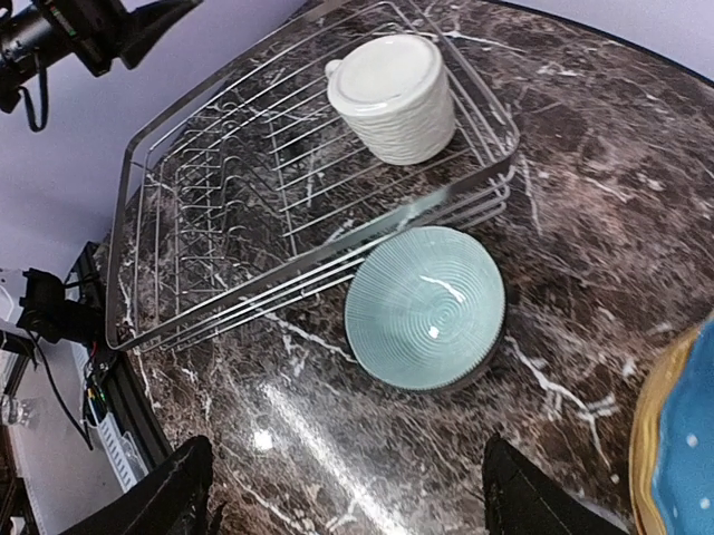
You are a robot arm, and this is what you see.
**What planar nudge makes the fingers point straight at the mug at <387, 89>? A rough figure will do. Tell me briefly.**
30mm right and 94mm up, then it's aligned.

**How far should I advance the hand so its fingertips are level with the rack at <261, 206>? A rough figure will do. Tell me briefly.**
373mm.

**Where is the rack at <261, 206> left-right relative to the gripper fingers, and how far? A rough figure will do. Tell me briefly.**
It comes to 104mm left.

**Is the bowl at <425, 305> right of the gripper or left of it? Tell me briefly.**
The answer is right.

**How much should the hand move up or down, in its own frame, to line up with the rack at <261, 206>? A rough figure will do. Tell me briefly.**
The gripper should go 39mm down.

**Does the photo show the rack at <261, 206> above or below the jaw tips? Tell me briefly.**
In the photo, the rack at <261, 206> is above the jaw tips.

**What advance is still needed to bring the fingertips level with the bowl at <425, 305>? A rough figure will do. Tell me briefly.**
Around 175mm forward.

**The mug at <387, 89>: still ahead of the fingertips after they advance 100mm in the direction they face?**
yes

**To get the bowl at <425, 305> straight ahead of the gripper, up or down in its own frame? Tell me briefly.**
It's down in the gripper's frame.

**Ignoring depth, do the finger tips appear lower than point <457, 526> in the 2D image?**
No.

